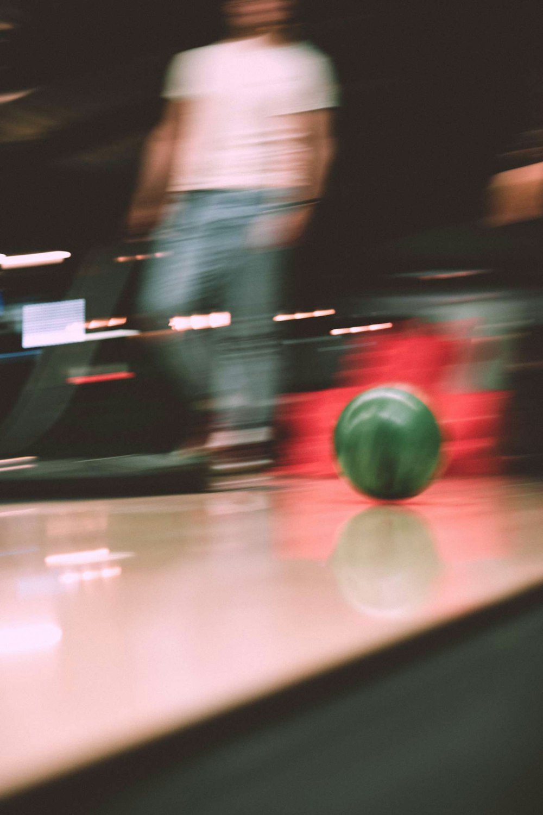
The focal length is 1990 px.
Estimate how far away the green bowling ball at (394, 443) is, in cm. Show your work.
Edges: (387, 385), (387, 501)
Physical span ≈ 25.9 cm
Span in the image = 501 - 385 = 116 px
Distance from the camera = focal length × physical span / span in the image = 1990 × 25.9 / 116 = 444.3 cm
